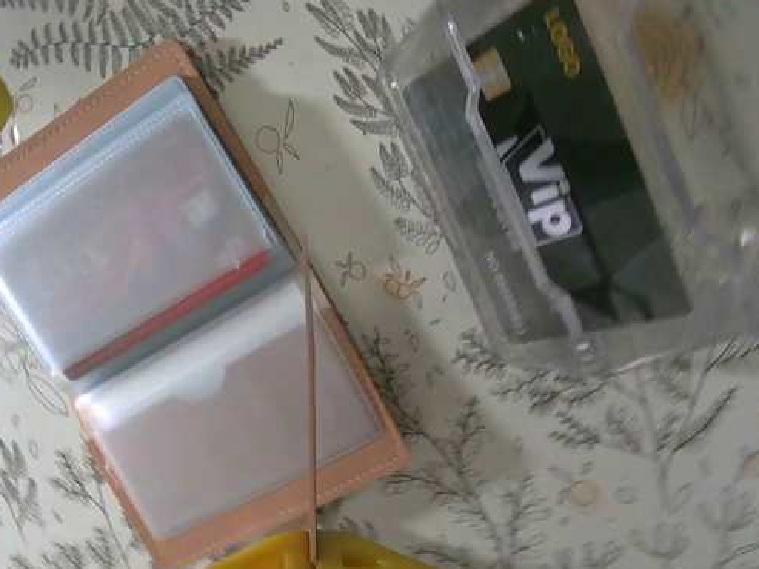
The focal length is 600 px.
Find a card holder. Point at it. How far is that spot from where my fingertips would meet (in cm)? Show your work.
Where the fingertips would meet: pixel (312, 560), depth ≈ 9.3 cm
Card holder: pixel (131, 240), depth ≈ 19.8 cm
Ahead = object depth - fingertip depth = 19.8 - 9.3 = 10.5 cm
Right of the fingertips ≈ -5.8 cm
Down from the fingertips ≈ -6.6 cm
Total distance = sqrt(ahead^2 + right^2 + down^2) = sqrt(10.5^2 + (-5.8)^2 + (-6.6)^2) = 13.7 cm
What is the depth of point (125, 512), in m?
0.221
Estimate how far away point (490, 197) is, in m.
0.170
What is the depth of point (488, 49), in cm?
15.0
